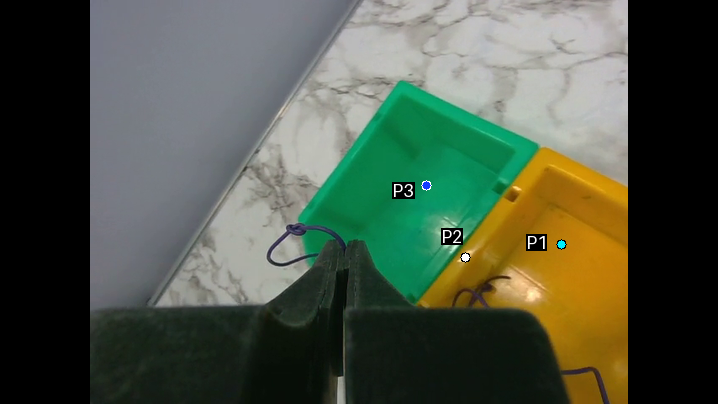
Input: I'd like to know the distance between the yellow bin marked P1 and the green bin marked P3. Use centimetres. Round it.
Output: 12 cm
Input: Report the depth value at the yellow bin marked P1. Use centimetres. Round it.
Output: 24 cm
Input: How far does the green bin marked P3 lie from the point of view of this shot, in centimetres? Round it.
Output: 31 cm
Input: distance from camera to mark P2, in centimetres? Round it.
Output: 20 cm
